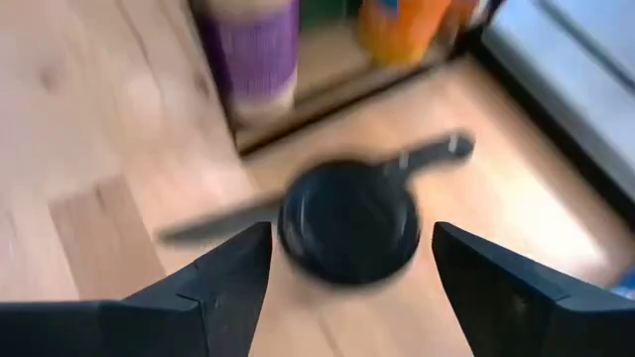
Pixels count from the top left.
**Camera distance of the black pan located at (346, 233) in inches?**
The depth is 4.5 in.

**Relative to my fingertips, how far to the side is the black pan located at (346, 233) in inches?**
Close to 0.1 in to the left.

